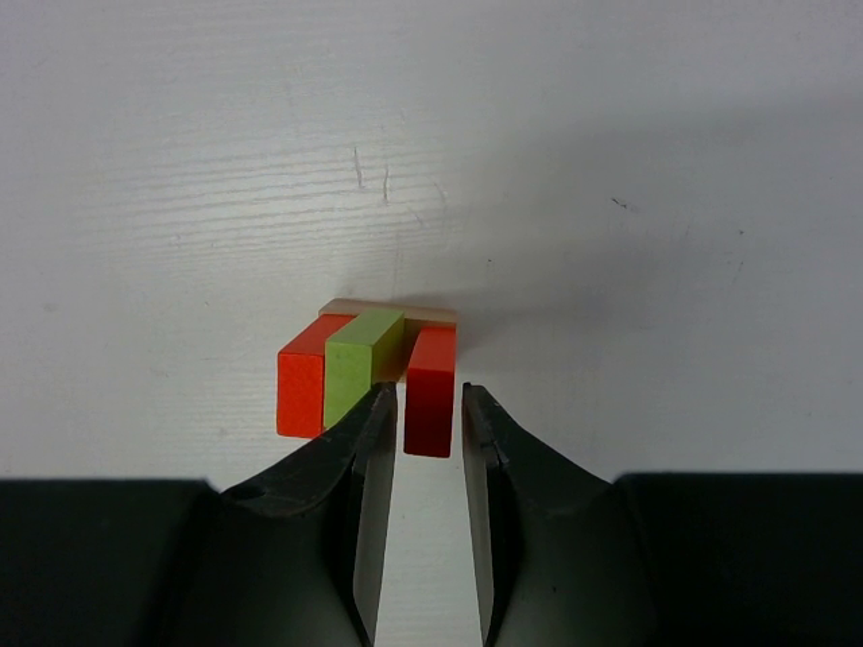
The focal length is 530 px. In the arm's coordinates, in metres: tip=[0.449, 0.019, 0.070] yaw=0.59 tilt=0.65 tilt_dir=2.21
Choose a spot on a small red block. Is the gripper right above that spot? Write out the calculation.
Small red block: pixel (433, 357)
Spot straight below the gripper: (426, 395)
Gap right in the image ≈ 0.002 m
Gap up in the image ≈ 0.010 m
Image right, in the arm's axes = (cos(yaw), sin(yaw)) = (cos(0.59), sin(0.59)) = (0.831, 0.556)
Image up, in the arm's axes = (-sin(yaw), cos(yaw)) = (-0.556, 0.831)
Move = gap right × image right + gap up × image up = 0.002 × (0.831, 0.556) + 0.010 × (-0.556, 0.831) = (-0.004, 0.009) m
New position = tip + move = (0.449, 0.019) + (-0.004, 0.009) = (0.445, 0.028) m
Length of the move = √((-0.004)² + 0.009²) = 0.010 m
Lined up (within 0.02 m)? 0.010 < 0.02, so yes
